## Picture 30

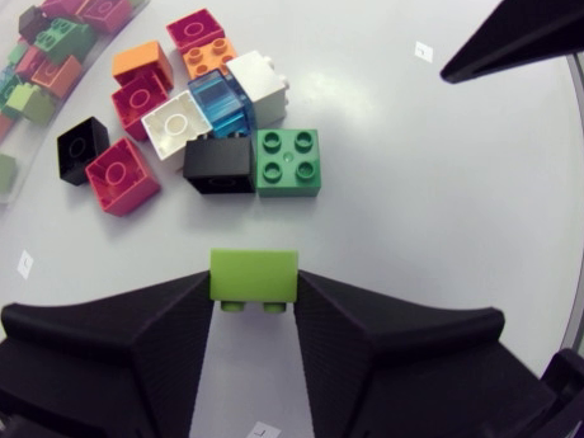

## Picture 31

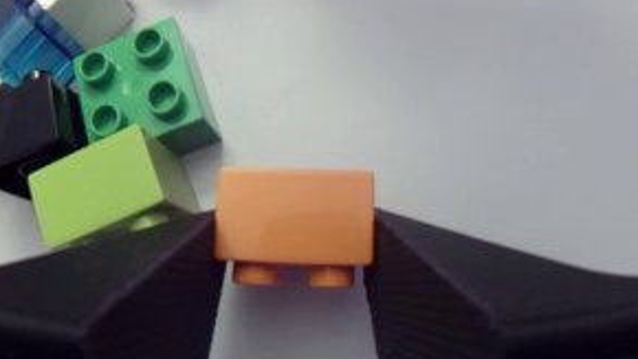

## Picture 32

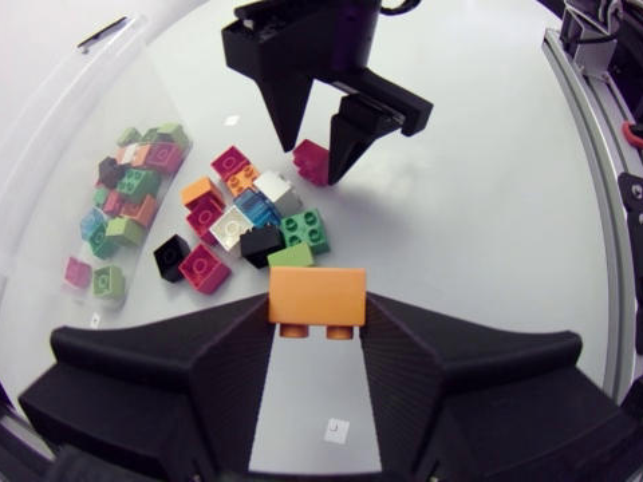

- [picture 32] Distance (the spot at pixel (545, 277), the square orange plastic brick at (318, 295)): 0.21 m
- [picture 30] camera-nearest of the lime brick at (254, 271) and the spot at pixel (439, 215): the lime brick at (254, 271)
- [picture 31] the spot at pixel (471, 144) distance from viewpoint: 0.13 m
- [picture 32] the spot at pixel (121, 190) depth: 0.25 m
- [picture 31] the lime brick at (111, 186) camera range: 0.10 m
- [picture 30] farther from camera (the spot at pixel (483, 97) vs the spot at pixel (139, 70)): the spot at pixel (483, 97)
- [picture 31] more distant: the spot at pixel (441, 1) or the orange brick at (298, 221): the spot at pixel (441, 1)
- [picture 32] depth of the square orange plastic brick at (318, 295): 0.10 m
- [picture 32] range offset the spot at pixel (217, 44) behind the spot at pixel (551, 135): 0.22 m
